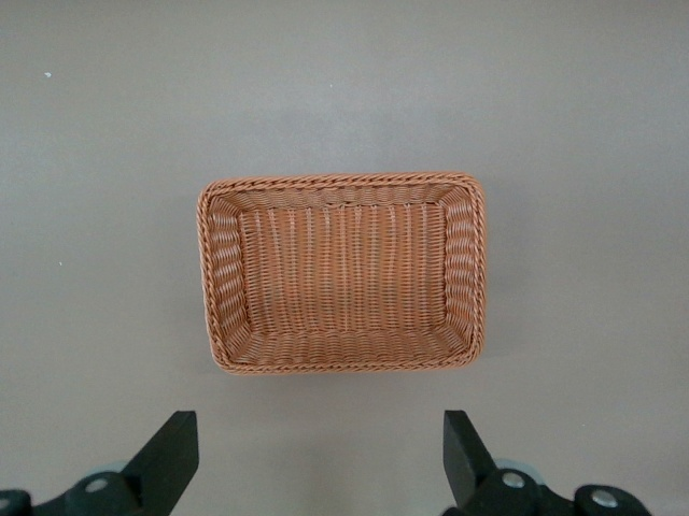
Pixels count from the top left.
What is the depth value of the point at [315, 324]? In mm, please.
Approx. 575 millimetres
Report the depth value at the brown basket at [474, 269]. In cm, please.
Approx. 51.0 centimetres
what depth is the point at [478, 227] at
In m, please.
Approx. 0.501 metres
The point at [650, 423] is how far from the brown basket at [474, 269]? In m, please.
Approx. 0.380 metres
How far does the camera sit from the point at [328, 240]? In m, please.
Approx. 0.558 metres
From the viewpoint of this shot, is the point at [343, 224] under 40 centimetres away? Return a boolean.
False
